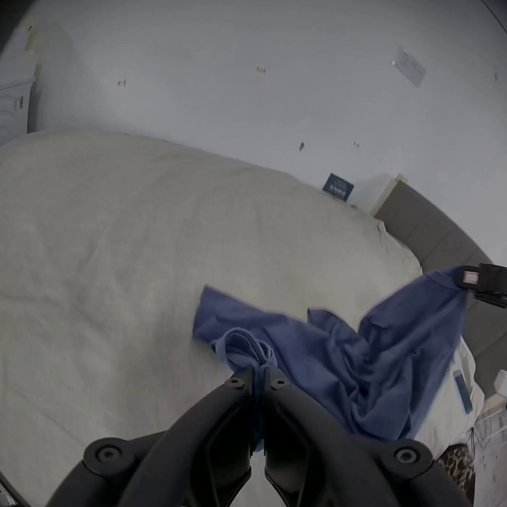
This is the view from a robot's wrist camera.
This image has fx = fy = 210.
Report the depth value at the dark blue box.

roughly 109.5 cm

